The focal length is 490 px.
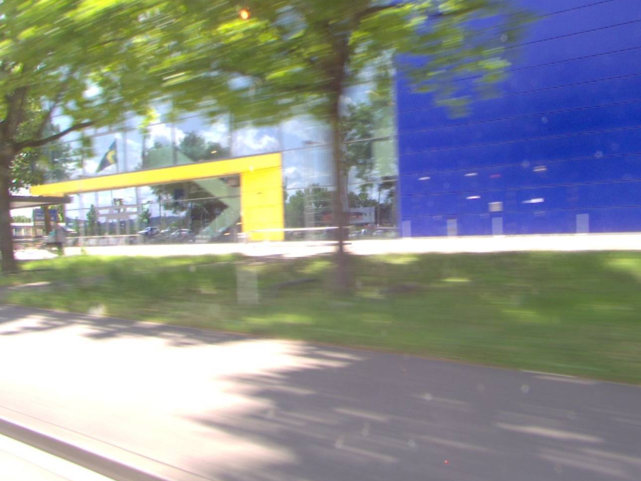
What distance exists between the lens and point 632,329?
5.66m

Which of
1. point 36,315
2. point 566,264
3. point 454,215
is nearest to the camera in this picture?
point 36,315

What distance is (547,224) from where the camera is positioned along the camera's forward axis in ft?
69.6

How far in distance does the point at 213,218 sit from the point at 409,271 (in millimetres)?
47138

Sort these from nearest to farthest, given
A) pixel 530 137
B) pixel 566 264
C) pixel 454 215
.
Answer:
pixel 566 264 → pixel 530 137 → pixel 454 215

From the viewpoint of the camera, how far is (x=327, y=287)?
29.8ft

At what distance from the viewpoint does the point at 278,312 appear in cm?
754

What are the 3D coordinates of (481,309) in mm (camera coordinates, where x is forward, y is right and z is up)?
(7176, 2399, -990)

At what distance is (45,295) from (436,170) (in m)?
18.4

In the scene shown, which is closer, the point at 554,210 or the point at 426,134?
the point at 554,210

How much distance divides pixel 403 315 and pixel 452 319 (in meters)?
0.97

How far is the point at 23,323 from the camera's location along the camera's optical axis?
8011 millimetres

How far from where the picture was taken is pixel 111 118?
9.50m

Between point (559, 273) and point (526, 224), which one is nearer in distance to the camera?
point (559, 273)

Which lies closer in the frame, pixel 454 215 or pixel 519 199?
pixel 519 199

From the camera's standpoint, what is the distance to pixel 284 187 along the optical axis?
29.0m

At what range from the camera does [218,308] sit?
8.34 meters

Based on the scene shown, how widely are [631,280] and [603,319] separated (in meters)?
2.84

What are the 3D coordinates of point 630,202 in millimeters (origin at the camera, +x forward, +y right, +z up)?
(19497, 12747, 1493)

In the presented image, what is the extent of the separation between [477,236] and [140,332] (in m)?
18.9

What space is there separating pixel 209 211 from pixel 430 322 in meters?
51.1

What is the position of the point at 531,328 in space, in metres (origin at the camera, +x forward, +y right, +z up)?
(6.07, 2.68, -1.07)

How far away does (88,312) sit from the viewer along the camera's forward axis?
870 cm
